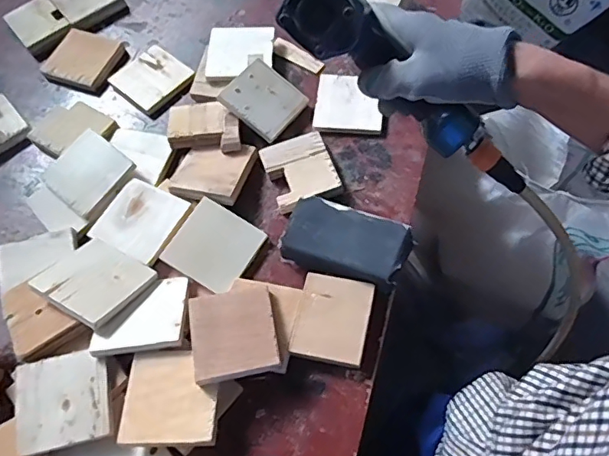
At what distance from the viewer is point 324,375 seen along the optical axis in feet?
1.79

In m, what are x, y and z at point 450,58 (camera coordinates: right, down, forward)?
(0.109, -0.127, 0.385)

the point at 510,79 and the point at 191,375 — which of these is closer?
the point at 510,79

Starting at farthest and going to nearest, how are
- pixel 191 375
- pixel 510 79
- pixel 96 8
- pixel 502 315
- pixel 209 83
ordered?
pixel 502 315
pixel 96 8
pixel 209 83
pixel 191 375
pixel 510 79

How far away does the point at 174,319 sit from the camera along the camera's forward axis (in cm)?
55.9

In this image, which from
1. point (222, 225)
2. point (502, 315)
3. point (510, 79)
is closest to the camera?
point (510, 79)

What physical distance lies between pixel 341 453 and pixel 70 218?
16.49 inches

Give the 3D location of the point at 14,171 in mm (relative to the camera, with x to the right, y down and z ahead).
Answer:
(-379, -74, 711)

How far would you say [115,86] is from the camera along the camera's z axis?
75.3 cm

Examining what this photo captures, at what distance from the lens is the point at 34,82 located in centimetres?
78.7

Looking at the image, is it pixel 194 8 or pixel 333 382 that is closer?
pixel 333 382

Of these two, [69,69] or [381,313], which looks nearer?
[381,313]

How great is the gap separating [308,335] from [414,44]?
30.7 centimetres

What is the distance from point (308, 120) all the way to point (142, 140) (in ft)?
0.73

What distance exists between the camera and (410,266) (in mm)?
1039

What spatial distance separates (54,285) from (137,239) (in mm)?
99

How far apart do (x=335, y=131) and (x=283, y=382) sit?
0.32 meters

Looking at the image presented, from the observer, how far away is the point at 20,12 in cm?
82.2

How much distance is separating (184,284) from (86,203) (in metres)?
0.17

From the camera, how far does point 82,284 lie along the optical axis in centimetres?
57.7

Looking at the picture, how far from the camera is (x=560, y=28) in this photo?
3.503 ft

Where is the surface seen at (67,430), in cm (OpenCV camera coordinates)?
(-22.7, 19.5, 52.0)

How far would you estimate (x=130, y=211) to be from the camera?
2.085ft
